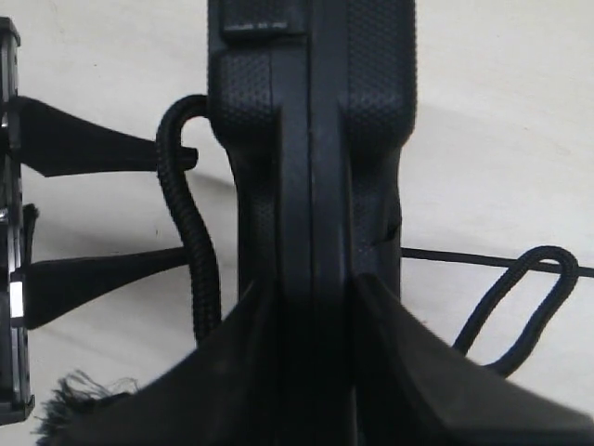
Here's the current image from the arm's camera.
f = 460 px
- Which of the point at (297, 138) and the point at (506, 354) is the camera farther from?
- The point at (506, 354).
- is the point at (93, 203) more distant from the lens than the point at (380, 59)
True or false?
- True.
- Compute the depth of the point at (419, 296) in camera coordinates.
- Around 32.8cm.
